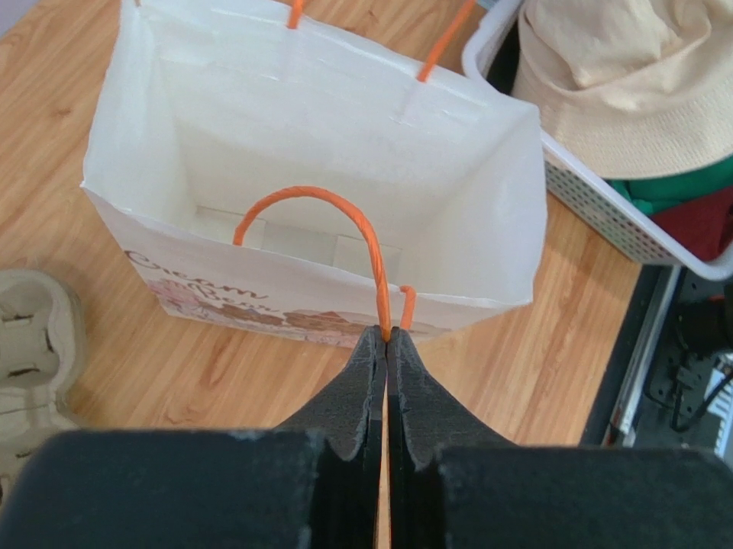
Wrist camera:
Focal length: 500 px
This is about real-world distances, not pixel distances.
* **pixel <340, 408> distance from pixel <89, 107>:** 52.1 cm.
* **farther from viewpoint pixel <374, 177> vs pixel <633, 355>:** Pixel <633, 355>.
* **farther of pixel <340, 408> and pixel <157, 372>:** Pixel <157, 372>.
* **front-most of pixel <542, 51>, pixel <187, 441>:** Pixel <187, 441>.
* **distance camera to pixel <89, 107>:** 49.4 cm.
